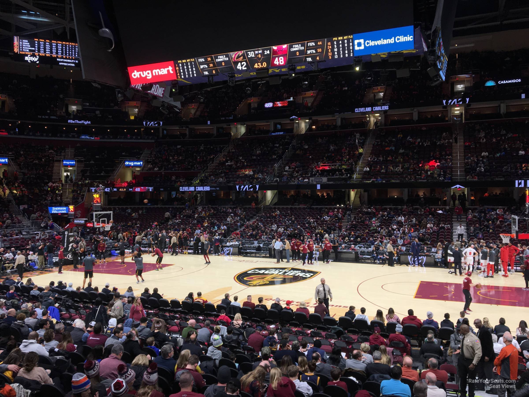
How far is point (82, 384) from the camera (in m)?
4.812
